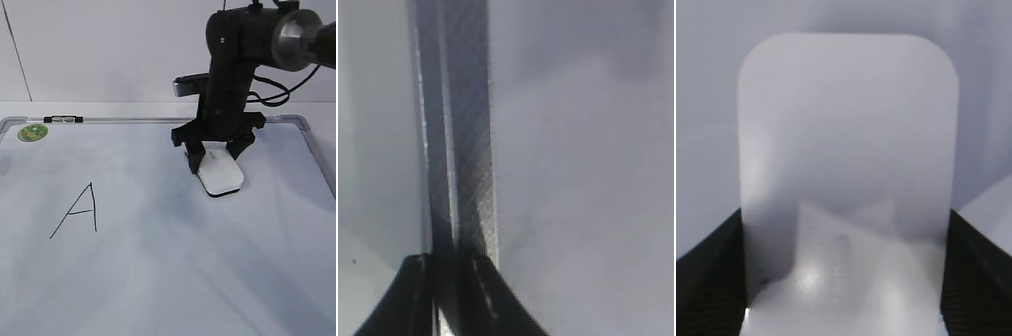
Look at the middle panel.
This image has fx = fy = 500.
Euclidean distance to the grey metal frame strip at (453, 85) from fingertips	0.05 meters
